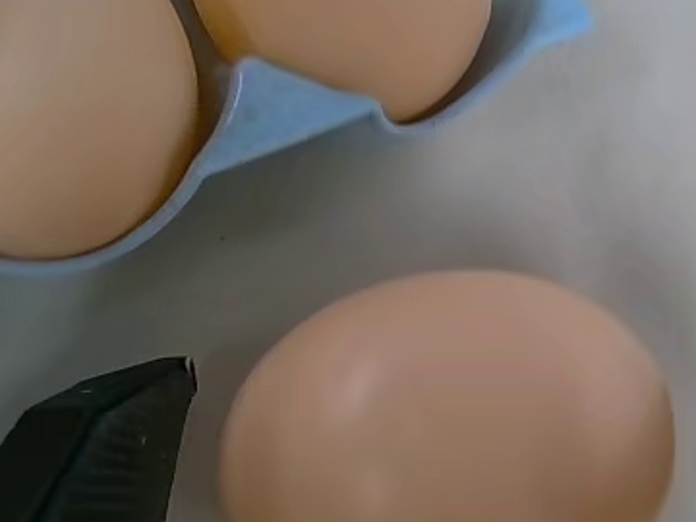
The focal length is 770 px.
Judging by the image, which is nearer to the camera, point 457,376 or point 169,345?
point 457,376

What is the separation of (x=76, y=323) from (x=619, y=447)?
6.9cm

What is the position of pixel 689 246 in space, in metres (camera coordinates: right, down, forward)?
(0.055, -0.003, 0.119)

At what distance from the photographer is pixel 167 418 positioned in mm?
85

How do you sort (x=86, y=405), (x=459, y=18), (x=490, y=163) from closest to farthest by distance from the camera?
(x=86, y=405)
(x=459, y=18)
(x=490, y=163)

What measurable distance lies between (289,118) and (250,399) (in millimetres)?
32

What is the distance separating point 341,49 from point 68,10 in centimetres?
3.0

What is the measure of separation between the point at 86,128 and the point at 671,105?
3.86 inches

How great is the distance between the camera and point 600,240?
0.117m

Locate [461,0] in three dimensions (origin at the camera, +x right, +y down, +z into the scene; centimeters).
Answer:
(1.4, -3.2, 9.6)

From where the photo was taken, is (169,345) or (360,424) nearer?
(360,424)

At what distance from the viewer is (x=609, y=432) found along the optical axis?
79 mm

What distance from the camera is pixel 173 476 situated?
0.283 ft

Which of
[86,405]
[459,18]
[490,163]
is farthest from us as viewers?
[490,163]

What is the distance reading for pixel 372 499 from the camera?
0.075 metres

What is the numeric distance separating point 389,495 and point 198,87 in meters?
0.050

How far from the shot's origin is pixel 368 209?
11.3cm

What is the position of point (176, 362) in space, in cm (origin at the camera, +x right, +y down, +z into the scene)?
(-2.0, 1.2, 9.0)

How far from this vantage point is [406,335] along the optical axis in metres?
0.081

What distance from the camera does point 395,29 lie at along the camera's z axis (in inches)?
3.68

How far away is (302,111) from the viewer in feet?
0.296

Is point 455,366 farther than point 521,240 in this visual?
No

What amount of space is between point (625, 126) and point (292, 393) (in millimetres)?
79
